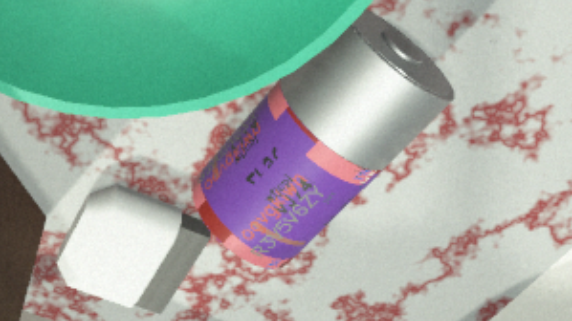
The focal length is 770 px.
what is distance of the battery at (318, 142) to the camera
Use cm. Somewhere near 17.6 centimeters.
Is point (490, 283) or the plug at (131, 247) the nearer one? Should be the plug at (131, 247).
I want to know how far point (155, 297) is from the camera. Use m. Its depth is about 0.230 meters.
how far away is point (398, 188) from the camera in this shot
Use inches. It's 8.9 inches away.
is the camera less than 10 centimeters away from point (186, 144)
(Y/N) N
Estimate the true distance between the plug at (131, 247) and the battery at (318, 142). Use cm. Best guess: 6.9 centimeters.
